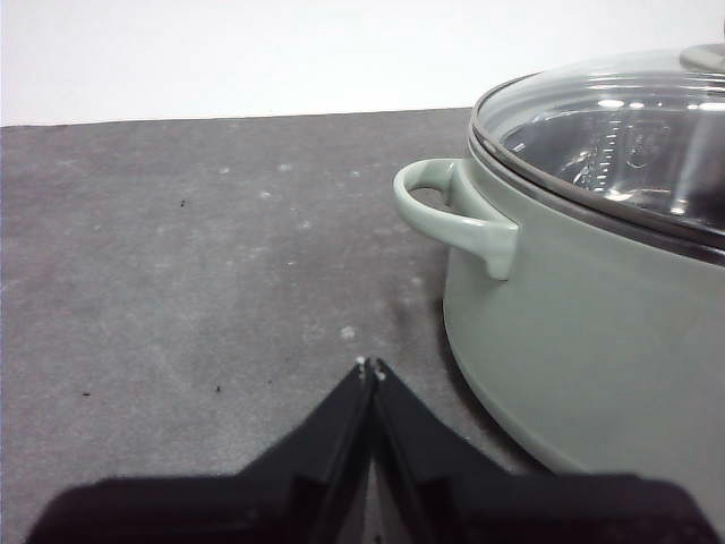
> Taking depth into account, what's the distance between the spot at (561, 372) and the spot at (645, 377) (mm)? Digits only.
32
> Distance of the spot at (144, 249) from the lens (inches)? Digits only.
16.5
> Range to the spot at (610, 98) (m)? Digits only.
0.304
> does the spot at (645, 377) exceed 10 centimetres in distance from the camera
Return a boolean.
true
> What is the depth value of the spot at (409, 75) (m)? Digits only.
0.728
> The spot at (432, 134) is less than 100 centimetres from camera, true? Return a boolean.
true
